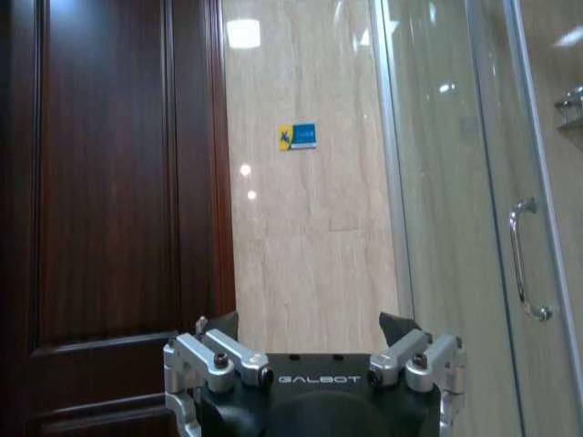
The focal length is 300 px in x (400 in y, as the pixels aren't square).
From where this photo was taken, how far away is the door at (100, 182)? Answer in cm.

94.0 cm or so.

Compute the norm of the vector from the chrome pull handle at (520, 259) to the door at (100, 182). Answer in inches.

43.7 in or so.

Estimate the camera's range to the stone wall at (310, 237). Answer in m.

Approximately 0.890 m.

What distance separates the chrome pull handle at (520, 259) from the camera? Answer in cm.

About 50.3 cm from the camera.

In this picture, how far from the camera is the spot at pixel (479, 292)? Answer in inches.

Depth: 23.8 in.

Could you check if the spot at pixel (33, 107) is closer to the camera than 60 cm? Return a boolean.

false

